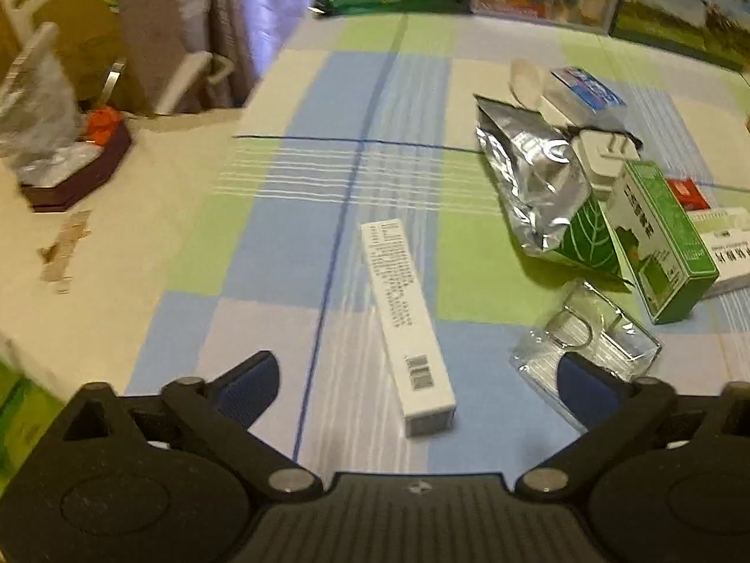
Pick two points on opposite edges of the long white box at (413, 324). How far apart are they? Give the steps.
True span ≈ 2.7 cm
Edges: (382, 332), (431, 320)
Span in pixels = √((431 - 382)² + (332 - 320)²) = 50 px
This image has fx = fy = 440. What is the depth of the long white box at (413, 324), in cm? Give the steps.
Depth = focal length · true span / span in pixels = 440 · 2.7 / 50 = 23.8 cm
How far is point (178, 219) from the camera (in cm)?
66.8
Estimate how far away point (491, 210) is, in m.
0.342
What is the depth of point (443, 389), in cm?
21.1
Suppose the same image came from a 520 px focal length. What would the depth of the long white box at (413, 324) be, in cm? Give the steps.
Depth = focal length · true span / span in pixels = 520 · 2.7 / 50 = 28.1 cm
